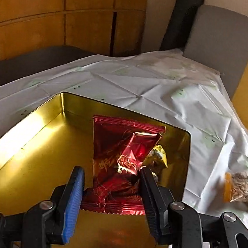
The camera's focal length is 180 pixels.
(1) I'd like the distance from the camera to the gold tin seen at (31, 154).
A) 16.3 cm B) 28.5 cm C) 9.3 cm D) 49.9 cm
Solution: B) 28.5 cm
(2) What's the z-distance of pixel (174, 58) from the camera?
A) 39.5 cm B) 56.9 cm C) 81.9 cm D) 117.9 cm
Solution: C) 81.9 cm
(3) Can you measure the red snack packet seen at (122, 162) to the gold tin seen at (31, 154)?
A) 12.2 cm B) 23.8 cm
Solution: B) 23.8 cm
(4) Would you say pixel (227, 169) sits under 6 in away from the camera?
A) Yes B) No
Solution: B) No
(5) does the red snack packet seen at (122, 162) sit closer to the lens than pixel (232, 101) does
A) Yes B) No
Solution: A) Yes
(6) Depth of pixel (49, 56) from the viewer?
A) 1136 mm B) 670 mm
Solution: B) 670 mm
